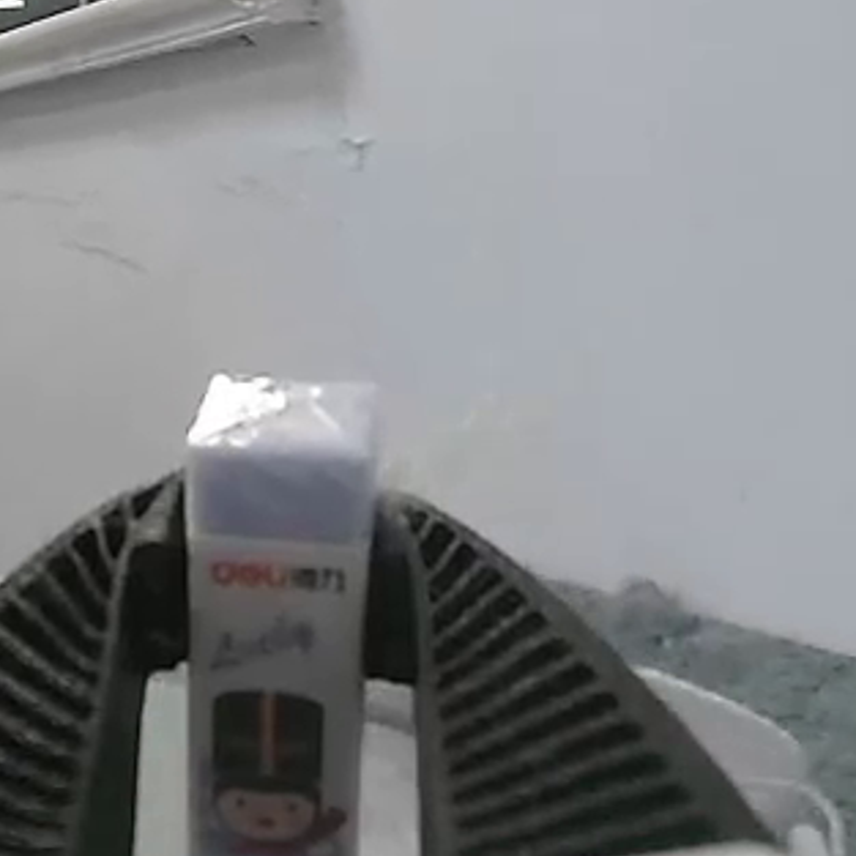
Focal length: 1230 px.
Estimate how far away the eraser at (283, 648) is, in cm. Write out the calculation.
Actual size ~ 1.6 cm
Edges: (190, 648), (362, 648)
Apparent size = 362 - 190 = 172 px
Depth = focal length * actual size / apparent size = 1230 * 1.6 / 172 = 11.4 cm
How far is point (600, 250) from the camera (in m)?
0.441
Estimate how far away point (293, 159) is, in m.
0.554
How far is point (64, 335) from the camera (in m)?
0.736
